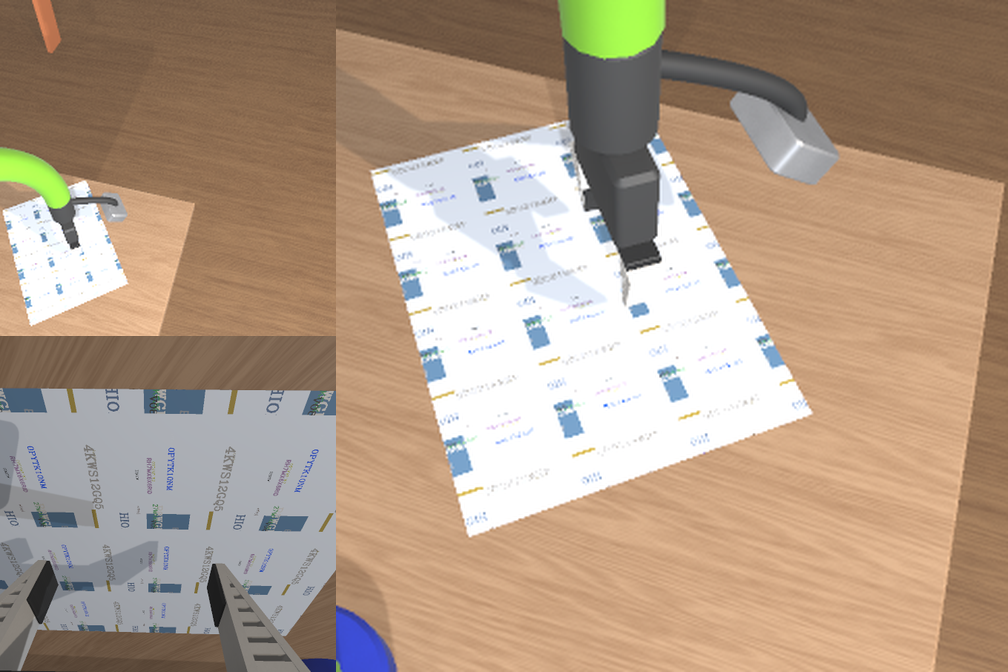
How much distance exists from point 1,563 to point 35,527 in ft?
0.161

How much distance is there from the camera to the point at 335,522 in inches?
5.34

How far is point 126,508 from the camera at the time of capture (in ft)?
0.412

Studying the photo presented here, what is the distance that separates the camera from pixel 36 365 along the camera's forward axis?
0.084m

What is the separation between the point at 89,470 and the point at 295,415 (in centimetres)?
9.6

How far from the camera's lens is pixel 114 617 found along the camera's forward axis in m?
0.197

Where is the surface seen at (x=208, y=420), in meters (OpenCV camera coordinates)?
(0.017, -0.036, 0.098)

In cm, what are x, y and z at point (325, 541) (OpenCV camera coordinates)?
(9.7, 2.3, 14.5)

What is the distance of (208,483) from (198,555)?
0.184ft

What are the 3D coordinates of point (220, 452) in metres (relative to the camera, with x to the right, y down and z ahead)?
(0.024, -0.024, 0.107)

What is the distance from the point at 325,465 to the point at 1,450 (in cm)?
15.6

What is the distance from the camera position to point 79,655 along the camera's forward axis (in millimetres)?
246

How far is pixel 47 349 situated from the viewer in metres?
0.081

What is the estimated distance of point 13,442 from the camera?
101 millimetres

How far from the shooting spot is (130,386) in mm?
89

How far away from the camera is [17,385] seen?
0.286 feet
